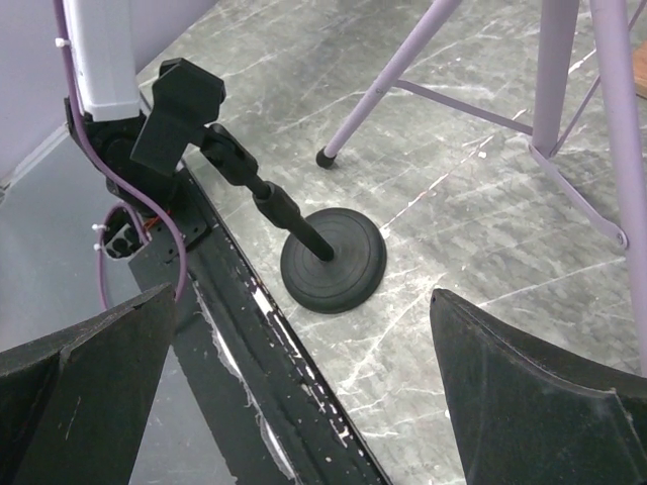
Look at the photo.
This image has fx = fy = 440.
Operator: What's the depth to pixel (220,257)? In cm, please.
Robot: 50.2 cm
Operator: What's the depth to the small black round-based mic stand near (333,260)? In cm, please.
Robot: 43.2 cm
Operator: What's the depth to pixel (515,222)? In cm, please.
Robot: 39.6 cm
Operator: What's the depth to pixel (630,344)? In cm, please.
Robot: 33.1 cm
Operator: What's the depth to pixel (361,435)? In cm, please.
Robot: 37.8 cm
